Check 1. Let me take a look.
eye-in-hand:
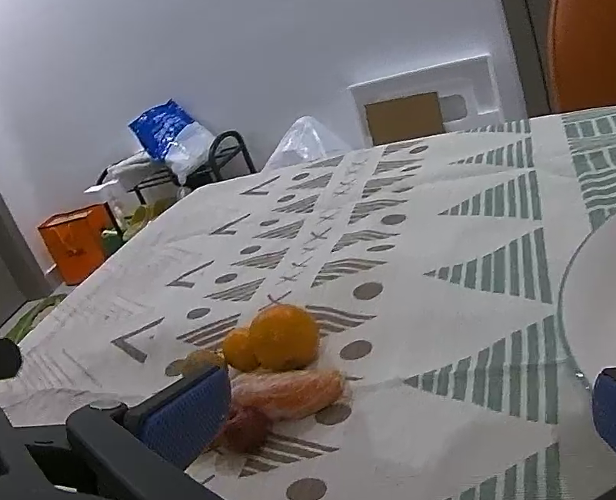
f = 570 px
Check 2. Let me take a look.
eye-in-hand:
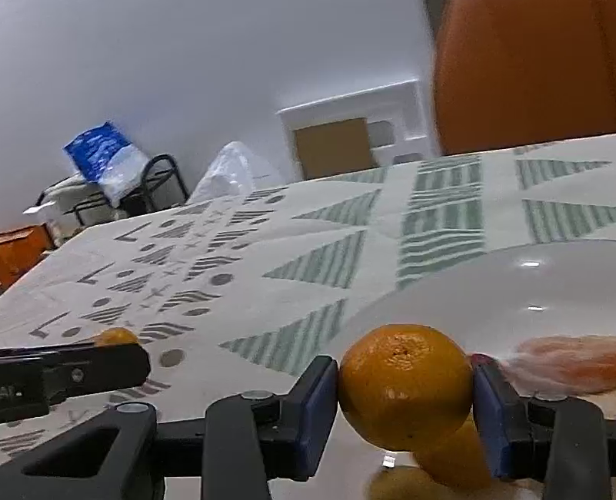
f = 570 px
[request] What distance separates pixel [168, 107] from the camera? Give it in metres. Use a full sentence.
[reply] In this image, the depth of pixel [168, 107] is roughly 1.94 metres.
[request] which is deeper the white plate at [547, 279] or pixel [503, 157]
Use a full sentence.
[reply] Ranking the white plate at [547, 279] and pixel [503, 157] by depth, the farther comes out as pixel [503, 157].
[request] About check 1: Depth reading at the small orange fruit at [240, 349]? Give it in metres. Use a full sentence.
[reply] The distance from the camera to the small orange fruit at [240, 349] is 0.32 metres.
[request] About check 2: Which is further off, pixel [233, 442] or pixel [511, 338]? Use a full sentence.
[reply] Of the two, pixel [233, 442] and pixel [511, 338], the farther is pixel [511, 338].
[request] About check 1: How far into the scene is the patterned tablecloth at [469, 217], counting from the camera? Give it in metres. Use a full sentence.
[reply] Measured from the camera, the patterned tablecloth at [469, 217] is 0.38 metres away.
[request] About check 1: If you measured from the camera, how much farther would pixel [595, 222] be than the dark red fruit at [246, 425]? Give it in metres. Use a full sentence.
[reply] Seen from the camera, pixel [595, 222] lies further off than the dark red fruit at [246, 425] by about 0.05 metres.
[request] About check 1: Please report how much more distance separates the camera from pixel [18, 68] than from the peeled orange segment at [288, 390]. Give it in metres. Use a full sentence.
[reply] The depth gap between the peeled orange segment at [288, 390] and the farther pixel [18, 68] is 2.02 metres.
